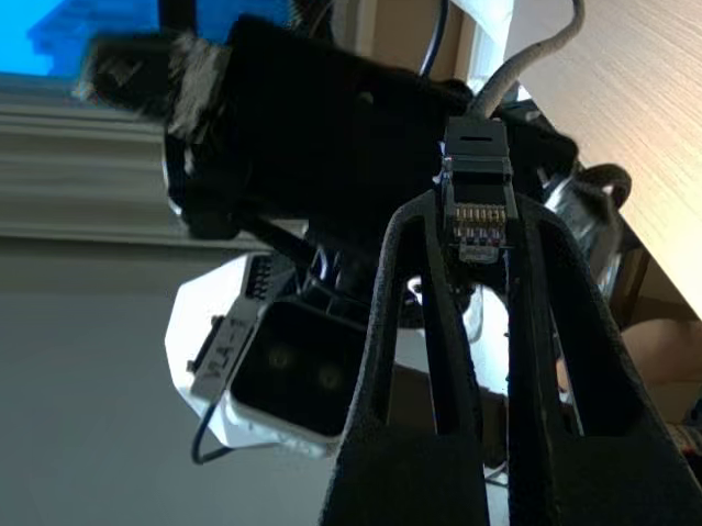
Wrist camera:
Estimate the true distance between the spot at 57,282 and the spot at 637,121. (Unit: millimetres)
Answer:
2445 millimetres.
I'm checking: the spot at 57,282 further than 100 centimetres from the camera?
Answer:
Yes.
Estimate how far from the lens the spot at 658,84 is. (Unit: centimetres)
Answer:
67.1 centimetres.
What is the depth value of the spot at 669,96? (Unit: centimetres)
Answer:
64.6 centimetres.
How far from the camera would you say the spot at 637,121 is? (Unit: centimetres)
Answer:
71.2 centimetres.
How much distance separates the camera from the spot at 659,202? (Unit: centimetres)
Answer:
66.1 centimetres.
